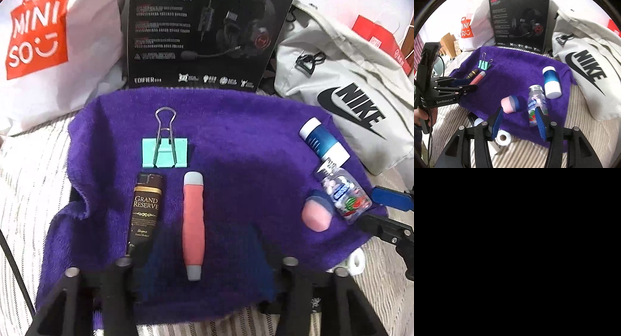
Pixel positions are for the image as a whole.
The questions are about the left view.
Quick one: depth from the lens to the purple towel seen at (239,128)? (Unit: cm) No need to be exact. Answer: It's 22 cm away.
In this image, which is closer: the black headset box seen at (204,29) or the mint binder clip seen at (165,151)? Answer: That's the mint binder clip.
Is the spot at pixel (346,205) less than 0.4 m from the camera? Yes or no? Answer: Yes.
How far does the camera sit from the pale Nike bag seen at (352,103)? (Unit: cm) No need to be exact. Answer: The camera is 21 cm from the pale Nike bag seen at (352,103).
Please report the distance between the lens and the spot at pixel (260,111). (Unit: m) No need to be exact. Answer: I'd estimate 0.23 m.
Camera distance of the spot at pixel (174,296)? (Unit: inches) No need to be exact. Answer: It's about 4 in away.
